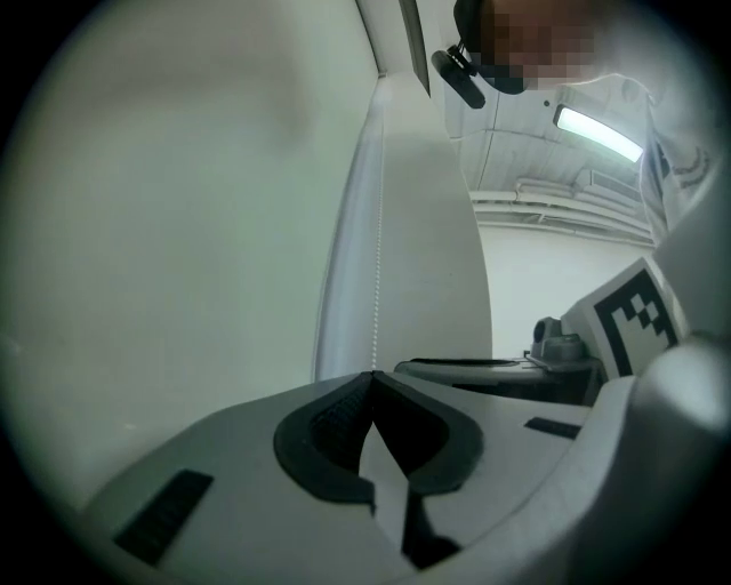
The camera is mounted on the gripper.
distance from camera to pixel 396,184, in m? 0.273 meters
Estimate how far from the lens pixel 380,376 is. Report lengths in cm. 9.9 centimeters
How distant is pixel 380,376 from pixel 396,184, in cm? 30.0 centimeters
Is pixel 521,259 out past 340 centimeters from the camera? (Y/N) N
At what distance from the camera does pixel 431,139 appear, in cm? 29.0 centimeters
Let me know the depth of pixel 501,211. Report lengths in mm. 1434 millimeters
